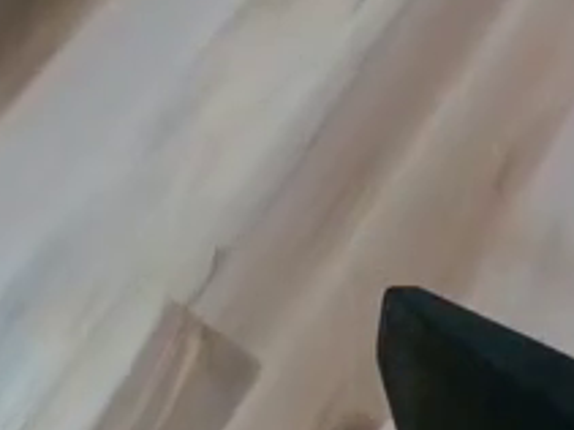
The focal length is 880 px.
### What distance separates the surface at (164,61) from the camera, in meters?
0.345 m

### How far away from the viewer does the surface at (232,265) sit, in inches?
12.7 in

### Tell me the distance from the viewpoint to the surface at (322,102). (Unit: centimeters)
35.7 cm

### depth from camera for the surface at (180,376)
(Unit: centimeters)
30.4 cm

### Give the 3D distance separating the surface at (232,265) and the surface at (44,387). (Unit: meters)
0.080 m

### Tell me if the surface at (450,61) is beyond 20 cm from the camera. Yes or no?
yes

